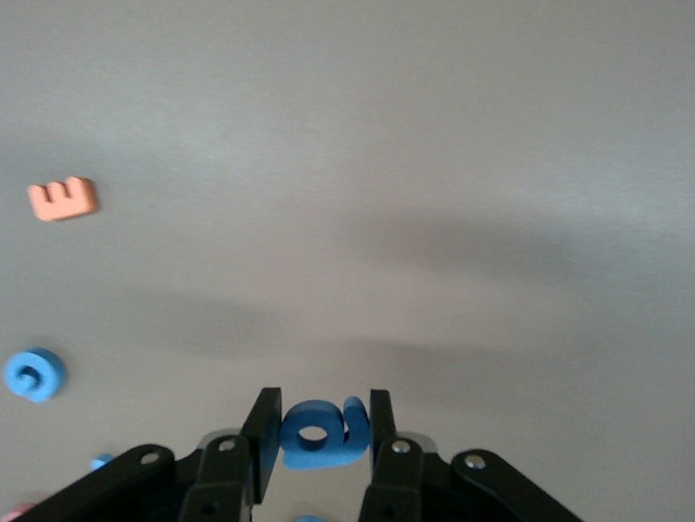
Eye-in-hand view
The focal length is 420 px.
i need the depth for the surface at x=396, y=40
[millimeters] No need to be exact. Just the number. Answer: 223
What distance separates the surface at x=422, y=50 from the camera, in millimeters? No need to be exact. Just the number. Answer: 223
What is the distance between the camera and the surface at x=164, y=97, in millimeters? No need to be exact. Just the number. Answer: 233
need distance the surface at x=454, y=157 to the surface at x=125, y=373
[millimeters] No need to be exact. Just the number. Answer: 239
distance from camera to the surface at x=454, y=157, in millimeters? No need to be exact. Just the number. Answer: 232
